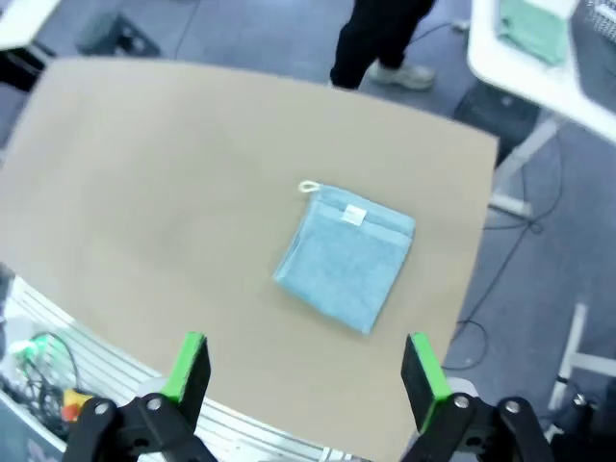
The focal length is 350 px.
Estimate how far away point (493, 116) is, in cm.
103.0
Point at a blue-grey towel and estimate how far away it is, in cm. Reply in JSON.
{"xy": [343, 260], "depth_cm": 52.6}
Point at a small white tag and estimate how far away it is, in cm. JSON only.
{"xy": [353, 216], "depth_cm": 54.0}
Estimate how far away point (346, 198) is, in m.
0.549
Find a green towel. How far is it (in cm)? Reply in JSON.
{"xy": [531, 28], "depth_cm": 57.3}
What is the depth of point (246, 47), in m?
1.696
